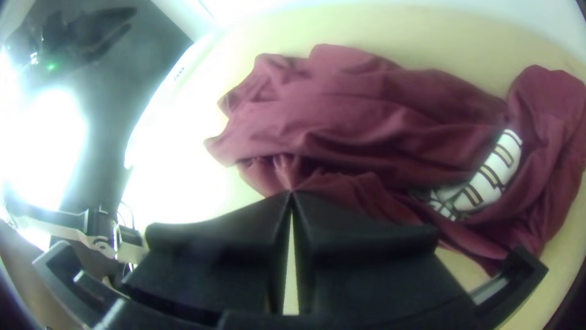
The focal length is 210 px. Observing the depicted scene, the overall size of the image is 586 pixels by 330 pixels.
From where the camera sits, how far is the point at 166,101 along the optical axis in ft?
1.957

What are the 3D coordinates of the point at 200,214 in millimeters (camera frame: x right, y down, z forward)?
(-139, 110, 278)

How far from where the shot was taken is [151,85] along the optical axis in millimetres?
1197

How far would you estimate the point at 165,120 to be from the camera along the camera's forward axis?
1.701 ft

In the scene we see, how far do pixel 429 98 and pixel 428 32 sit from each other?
0.157 m

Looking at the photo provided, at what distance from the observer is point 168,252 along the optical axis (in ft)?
0.122

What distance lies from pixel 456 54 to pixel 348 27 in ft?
0.615

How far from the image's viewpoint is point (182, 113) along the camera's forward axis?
470 mm

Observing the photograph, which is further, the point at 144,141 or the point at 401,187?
the point at 144,141

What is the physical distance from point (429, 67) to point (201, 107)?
430 mm

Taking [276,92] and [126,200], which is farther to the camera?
[126,200]

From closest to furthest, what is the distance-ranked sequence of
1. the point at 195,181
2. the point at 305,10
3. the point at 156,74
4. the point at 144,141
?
the point at 195,181
the point at 305,10
the point at 144,141
the point at 156,74

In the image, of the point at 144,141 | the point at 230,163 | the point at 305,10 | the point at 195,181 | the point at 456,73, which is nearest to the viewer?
the point at 456,73

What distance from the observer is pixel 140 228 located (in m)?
0.356

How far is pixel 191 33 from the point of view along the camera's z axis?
4.097ft

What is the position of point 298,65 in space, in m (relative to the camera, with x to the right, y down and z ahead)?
(0.008, -0.109, 0.294)

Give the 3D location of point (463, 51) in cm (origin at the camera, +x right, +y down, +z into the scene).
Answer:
(22.4, -11.6, 18.9)

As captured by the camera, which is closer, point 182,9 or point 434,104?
point 434,104

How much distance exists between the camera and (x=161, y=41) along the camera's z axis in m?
1.185

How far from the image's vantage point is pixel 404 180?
143 millimetres

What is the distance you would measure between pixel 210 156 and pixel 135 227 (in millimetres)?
311

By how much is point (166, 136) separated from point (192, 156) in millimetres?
180

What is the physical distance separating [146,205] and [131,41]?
4.382 ft
